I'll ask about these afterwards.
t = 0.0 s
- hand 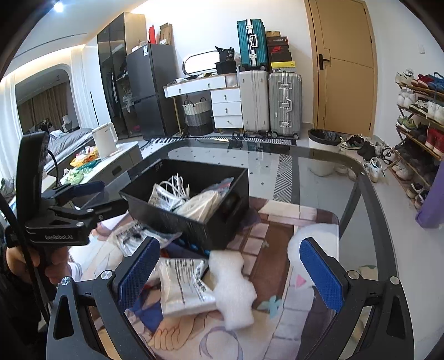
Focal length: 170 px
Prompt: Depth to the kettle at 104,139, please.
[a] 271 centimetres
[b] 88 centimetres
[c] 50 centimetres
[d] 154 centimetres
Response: [b]

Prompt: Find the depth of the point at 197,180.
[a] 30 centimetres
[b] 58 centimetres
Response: [a]

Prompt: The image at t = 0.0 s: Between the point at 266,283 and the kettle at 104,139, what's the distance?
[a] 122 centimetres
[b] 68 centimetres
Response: [a]

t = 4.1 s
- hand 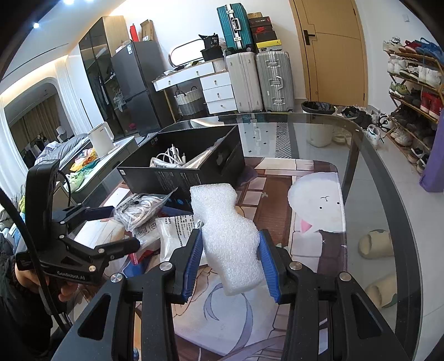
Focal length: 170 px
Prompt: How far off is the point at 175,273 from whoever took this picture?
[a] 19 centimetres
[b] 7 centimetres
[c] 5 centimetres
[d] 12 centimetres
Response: [b]

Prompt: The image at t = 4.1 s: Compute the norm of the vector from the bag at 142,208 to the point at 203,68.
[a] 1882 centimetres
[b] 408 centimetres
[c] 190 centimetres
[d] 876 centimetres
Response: [c]

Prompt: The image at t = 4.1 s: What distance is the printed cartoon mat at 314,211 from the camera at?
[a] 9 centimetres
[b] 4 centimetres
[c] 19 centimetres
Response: [c]

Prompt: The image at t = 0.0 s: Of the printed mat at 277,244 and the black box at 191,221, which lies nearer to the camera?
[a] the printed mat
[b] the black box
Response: [b]

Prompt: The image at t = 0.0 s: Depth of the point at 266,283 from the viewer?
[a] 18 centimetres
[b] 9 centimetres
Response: [a]

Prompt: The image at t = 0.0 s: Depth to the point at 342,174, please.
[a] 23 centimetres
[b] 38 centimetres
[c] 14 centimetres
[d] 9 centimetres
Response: [b]

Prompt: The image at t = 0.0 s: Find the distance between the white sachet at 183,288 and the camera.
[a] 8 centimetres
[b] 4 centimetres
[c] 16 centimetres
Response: [c]

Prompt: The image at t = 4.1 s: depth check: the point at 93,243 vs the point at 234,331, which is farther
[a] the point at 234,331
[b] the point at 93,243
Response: [b]

